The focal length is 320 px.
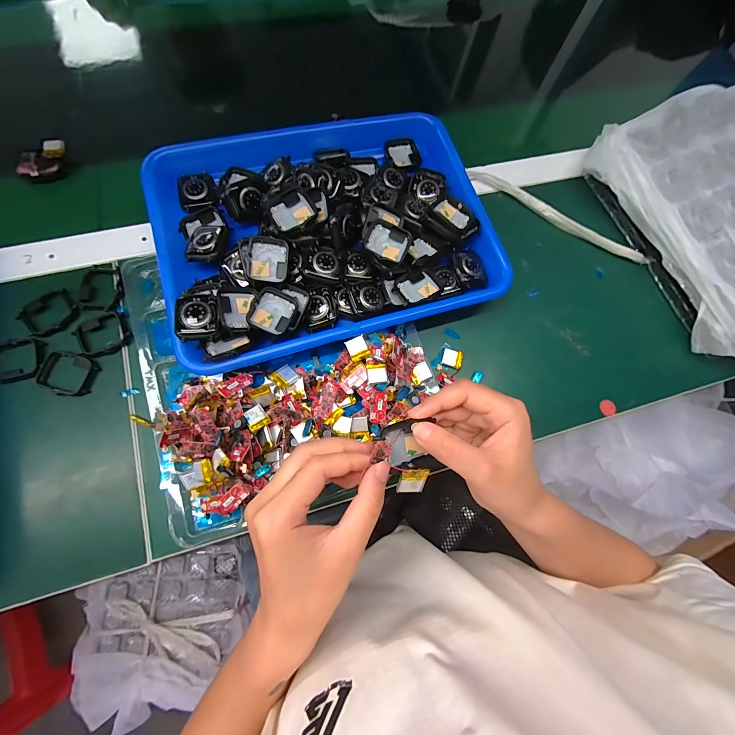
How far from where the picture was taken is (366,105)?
1778 mm

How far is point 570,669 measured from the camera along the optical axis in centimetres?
16.3

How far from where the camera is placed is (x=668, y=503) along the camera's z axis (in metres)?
0.488

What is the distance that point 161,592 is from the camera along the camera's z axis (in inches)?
27.42

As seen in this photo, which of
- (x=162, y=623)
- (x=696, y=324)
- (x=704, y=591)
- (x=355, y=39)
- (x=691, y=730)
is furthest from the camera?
(x=355, y=39)

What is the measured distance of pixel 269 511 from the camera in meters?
0.180

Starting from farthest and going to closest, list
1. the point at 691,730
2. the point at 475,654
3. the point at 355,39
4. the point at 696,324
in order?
the point at 355,39 → the point at 696,324 → the point at 475,654 → the point at 691,730

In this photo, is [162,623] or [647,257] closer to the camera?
[647,257]

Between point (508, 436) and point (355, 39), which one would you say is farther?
point (355, 39)

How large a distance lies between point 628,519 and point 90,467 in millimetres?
775

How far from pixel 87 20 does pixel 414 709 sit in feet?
3.602

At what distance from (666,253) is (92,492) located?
2.010 ft

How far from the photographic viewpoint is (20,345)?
0.974 feet

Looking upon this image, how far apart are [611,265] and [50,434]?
610 mm

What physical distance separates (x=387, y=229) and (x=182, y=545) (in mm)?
334

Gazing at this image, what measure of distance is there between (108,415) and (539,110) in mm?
1054

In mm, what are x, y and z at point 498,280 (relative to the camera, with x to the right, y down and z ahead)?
(132, -88, 320)

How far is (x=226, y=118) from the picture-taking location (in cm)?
87.6

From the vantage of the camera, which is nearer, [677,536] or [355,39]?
[677,536]

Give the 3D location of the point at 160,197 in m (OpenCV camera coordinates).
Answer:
(-0.200, -0.165, 0.308)

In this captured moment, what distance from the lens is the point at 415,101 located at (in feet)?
5.694

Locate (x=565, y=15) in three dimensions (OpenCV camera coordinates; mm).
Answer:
(477, -845, 766)

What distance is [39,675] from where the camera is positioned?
828 mm
